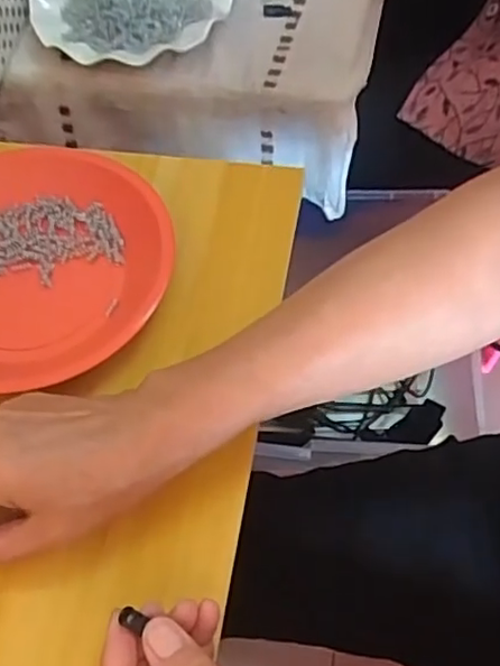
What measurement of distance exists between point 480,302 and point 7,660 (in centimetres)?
30.5

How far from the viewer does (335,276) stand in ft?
1.19

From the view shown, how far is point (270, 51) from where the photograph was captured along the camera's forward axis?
25.10 inches

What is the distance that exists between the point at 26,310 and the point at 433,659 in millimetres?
384

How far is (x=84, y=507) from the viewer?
0.31 metres

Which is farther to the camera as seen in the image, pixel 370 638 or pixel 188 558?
pixel 370 638

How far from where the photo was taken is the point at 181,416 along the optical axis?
1.058 ft

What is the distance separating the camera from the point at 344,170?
0.63m

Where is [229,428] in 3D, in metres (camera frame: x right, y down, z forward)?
(-0.011, 0.049, 0.335)

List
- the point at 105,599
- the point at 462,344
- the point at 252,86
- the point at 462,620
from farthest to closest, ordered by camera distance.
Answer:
the point at 252,86
the point at 462,620
the point at 462,344
the point at 105,599

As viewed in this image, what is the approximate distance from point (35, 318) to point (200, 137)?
29.0 cm

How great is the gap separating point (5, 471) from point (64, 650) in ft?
0.34

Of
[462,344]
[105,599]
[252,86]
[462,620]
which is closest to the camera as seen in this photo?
[105,599]

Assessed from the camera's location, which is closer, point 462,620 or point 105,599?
point 105,599

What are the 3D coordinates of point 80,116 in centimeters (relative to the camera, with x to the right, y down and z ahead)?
(-16.1, -19.7, 66.3)

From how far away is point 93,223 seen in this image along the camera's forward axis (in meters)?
0.48

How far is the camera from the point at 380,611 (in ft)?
1.59

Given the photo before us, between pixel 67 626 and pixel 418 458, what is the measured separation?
0.31 metres

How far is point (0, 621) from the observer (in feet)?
1.09

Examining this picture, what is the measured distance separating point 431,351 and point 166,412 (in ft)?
0.49

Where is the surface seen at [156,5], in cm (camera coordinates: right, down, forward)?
(-8.8, -28.9, 66.3)

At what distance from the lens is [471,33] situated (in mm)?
775

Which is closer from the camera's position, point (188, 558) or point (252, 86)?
point (188, 558)
